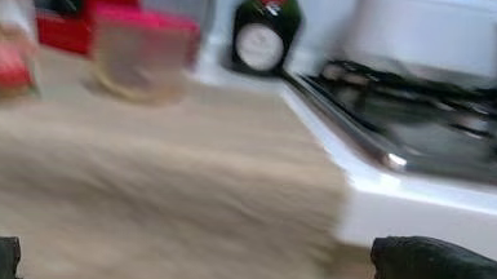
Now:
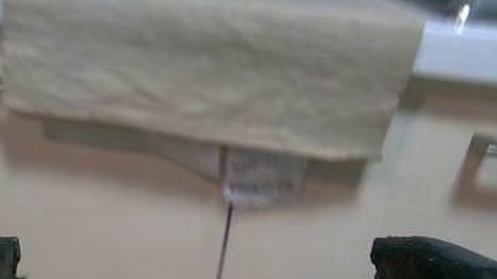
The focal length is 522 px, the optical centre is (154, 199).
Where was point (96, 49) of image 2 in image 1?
out of view
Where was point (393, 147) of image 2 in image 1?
out of view
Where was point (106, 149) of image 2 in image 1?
out of view
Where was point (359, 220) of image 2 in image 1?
out of view
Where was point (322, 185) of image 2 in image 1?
out of view
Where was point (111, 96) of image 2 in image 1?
out of view
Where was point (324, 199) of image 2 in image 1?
out of view
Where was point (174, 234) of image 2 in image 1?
out of view
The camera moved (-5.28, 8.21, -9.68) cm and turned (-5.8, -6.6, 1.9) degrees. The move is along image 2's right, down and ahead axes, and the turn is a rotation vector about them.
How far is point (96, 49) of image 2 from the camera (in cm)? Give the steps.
In image 1: out of view, so can't triangulate
Depth ≈ 40.5 cm
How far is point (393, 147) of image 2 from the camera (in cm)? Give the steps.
In image 1: out of view, so can't triangulate
Depth ≈ 41.8 cm
